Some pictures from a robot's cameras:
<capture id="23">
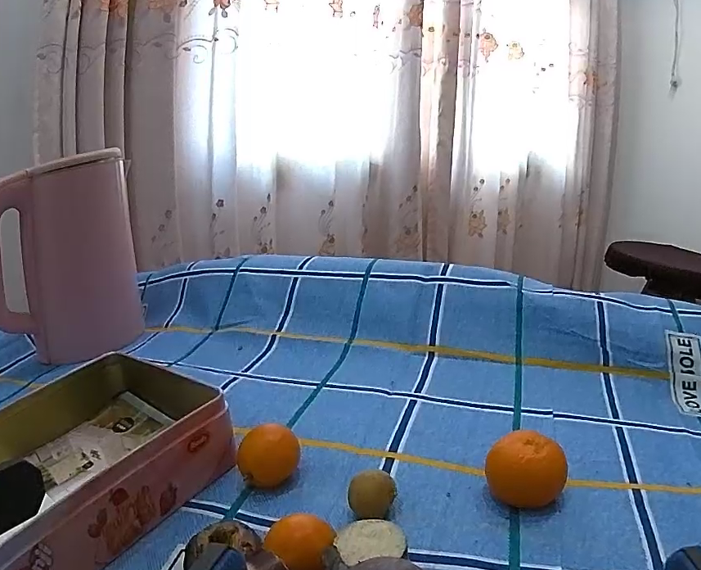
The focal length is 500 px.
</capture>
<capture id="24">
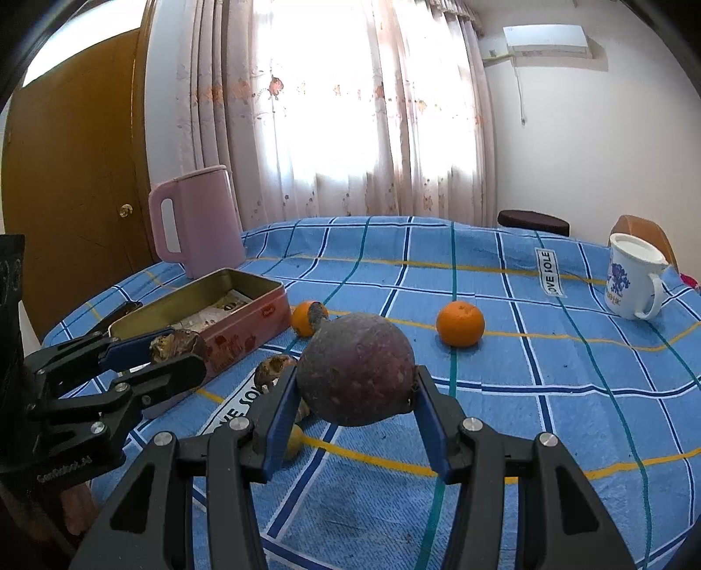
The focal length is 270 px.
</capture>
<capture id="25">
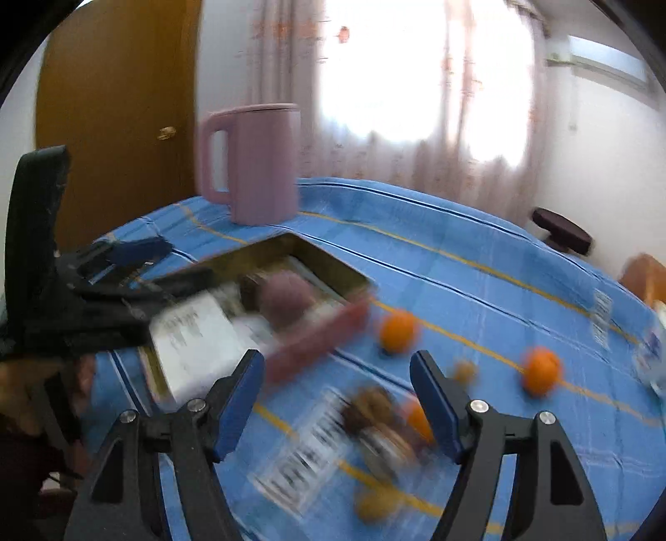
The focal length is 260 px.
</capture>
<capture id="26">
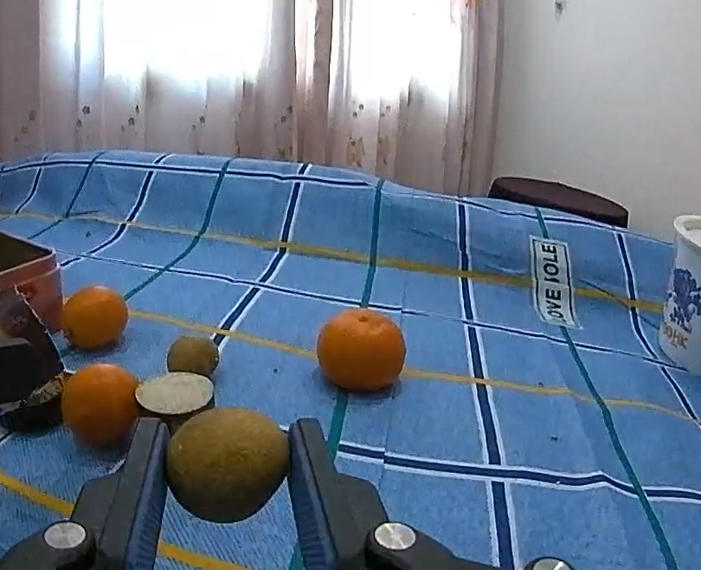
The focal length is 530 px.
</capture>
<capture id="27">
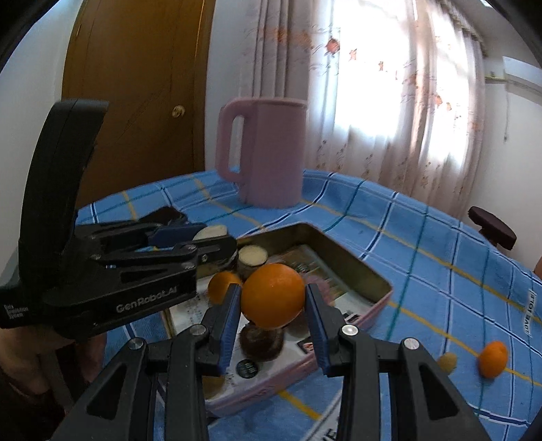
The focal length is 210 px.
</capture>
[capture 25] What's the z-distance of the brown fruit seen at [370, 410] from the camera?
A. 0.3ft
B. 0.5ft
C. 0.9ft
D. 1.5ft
B
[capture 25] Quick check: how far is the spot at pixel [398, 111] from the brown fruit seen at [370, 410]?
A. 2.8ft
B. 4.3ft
B
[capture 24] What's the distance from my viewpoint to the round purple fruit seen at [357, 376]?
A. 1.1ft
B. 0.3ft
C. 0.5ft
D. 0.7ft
B
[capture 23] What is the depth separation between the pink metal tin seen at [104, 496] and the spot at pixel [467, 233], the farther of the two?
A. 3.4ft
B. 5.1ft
B
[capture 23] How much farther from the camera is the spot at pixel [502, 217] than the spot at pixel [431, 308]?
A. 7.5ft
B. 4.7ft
B
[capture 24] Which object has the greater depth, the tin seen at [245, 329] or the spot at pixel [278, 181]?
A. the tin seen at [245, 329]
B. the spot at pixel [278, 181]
B
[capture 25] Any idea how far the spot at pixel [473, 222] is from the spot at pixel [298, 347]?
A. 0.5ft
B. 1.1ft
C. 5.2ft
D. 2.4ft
B
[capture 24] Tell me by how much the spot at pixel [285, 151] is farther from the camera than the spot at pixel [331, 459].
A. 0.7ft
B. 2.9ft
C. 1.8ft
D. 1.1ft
B
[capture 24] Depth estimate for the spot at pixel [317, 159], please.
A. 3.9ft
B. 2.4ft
A
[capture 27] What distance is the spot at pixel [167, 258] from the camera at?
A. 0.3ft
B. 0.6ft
A
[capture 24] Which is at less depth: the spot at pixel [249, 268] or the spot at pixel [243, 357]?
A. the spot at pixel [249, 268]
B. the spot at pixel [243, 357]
B
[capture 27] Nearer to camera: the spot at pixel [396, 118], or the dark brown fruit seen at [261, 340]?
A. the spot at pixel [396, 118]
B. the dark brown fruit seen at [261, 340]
B
